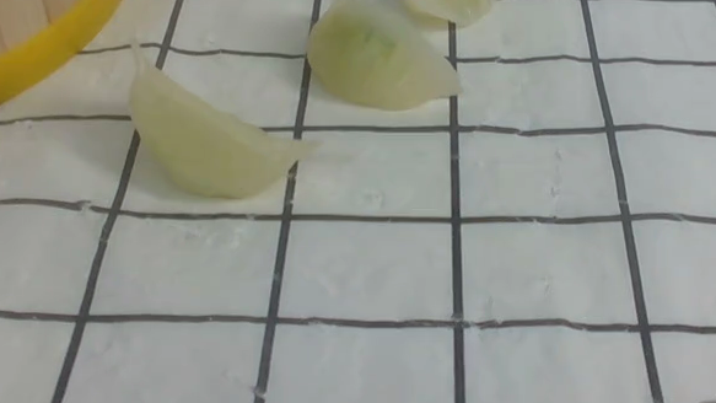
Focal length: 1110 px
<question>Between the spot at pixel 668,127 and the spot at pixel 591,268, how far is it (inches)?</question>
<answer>2.8</answer>
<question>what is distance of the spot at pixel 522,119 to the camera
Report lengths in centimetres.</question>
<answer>35.3</answer>
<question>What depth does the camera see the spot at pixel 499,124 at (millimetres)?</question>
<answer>351</answer>
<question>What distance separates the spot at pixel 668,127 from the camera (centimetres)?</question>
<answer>34.8</answer>
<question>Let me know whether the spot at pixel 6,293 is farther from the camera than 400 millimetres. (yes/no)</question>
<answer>No.</answer>
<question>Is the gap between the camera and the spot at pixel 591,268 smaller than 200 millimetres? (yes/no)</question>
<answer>No.</answer>
